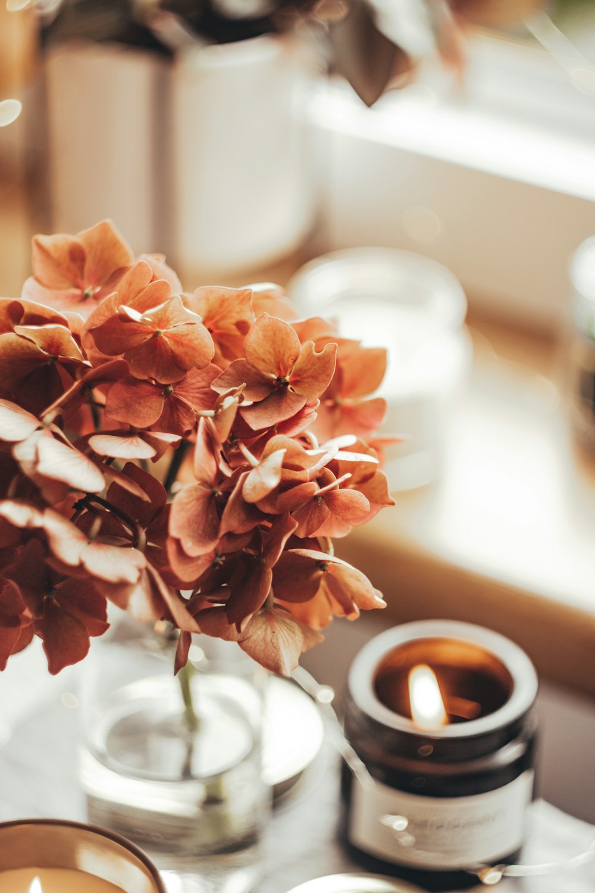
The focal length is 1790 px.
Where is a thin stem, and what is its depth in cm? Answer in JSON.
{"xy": [119, 514], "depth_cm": 50.5}
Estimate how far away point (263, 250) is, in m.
0.909
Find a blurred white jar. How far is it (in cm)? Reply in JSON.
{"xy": [409, 337], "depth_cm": 81.6}
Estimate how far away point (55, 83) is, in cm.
85.2
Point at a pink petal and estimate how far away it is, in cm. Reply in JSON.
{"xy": [278, 641], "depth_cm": 51.3}
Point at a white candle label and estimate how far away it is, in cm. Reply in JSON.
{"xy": [440, 825], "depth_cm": 61.4}
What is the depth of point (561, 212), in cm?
90.3
